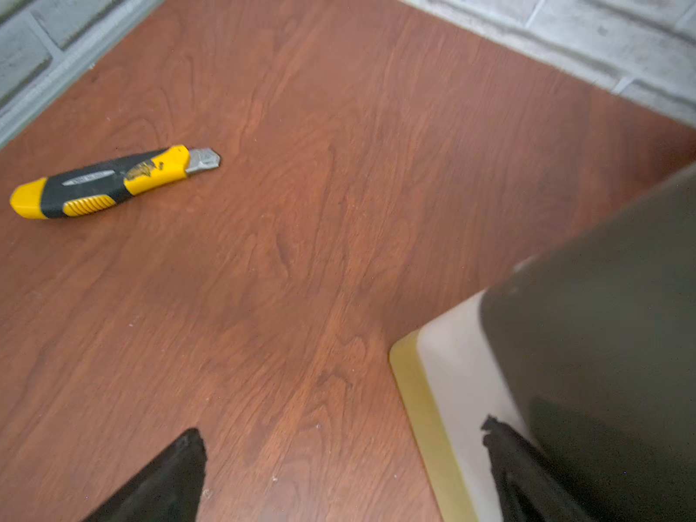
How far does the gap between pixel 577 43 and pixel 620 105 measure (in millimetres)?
90

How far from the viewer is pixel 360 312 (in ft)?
0.81

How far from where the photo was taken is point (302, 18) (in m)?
0.37

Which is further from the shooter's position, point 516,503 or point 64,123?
point 64,123

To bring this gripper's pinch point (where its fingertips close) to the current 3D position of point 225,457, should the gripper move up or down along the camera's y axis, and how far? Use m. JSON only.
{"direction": "down", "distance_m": 0.077}

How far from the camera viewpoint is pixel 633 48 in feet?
1.12

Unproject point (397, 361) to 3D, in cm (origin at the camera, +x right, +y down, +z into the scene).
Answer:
(3.6, 6.9, 21.1)

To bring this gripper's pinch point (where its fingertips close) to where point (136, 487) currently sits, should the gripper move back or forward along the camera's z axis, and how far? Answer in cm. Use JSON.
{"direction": "back", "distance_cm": 2.6}

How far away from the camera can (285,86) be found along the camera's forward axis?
329mm

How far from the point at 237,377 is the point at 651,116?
21.35 inches

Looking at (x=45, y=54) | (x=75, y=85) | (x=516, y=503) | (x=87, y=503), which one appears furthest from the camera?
(x=45, y=54)

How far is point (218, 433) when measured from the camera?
209mm

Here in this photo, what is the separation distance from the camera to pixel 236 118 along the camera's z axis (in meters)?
0.31

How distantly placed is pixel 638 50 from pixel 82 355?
620mm

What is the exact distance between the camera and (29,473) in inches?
7.55

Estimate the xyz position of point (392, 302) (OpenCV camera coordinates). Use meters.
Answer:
(0.038, 0.034, 0.253)

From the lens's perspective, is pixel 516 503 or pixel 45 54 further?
pixel 45 54

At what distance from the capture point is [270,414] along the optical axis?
0.709 feet

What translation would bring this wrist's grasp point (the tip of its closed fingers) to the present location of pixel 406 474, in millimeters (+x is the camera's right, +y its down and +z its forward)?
(42, 93, 116)

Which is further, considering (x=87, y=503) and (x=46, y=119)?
(x=46, y=119)

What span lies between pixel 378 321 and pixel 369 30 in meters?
0.34

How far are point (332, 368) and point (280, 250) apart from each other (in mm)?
104

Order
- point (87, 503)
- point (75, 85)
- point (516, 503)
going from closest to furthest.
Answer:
point (516, 503) < point (87, 503) < point (75, 85)

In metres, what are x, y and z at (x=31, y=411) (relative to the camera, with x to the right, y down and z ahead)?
(-0.224, 0.099, 0.204)

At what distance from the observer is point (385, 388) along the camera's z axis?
22.9cm

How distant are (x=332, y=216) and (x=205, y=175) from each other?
12.6cm

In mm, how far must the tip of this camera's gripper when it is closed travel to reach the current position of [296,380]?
142
